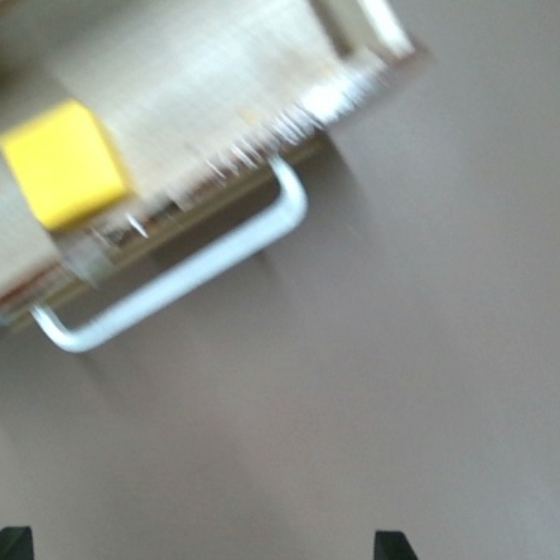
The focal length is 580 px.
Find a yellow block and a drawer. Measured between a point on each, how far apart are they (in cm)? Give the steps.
Yellow block: at (62, 159), depth ≈ 30.2 cm
Drawer: at (211, 74), depth ≈ 34.1 cm
Difference in the image plane ≈ 9.8 cm
Depth difference = 34.1 − 30.2 = 3.9 cm
Distance = √(difference in the image plane² + depth difference²) = √(9.8² + 3.9²) = 10.5 cm
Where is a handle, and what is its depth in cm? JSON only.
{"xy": [271, 223], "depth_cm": 31.7}
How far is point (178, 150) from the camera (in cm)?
34.6
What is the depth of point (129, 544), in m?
0.49
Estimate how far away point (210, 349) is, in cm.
47.7
